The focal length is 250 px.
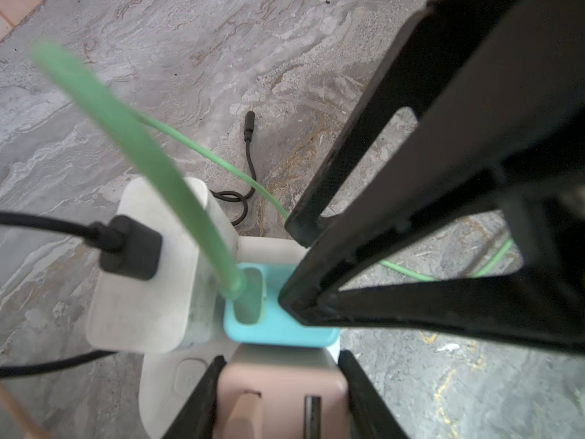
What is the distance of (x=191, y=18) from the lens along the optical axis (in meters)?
0.251

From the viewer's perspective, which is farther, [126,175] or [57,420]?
[126,175]

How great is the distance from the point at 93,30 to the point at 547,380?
17.73 inches

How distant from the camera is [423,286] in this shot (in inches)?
2.88

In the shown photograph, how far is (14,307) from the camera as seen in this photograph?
6.17 inches

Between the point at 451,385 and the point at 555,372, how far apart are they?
6.0 cm

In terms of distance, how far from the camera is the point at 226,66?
227mm

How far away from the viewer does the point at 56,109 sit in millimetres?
213

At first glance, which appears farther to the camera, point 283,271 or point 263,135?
point 263,135

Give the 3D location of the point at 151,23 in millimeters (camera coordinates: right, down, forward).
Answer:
(-144, -187, 249)

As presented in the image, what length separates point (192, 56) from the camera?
23.2cm

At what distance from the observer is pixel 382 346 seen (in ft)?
0.490

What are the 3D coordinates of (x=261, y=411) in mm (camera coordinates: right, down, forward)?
(-9, 50, 68)

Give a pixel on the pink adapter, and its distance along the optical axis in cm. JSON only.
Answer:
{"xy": [279, 388], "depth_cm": 7.2}

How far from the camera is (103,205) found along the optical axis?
18.1 cm

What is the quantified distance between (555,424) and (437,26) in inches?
7.70

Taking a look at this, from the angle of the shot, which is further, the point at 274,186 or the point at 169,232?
the point at 274,186

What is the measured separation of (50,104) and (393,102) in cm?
29.2
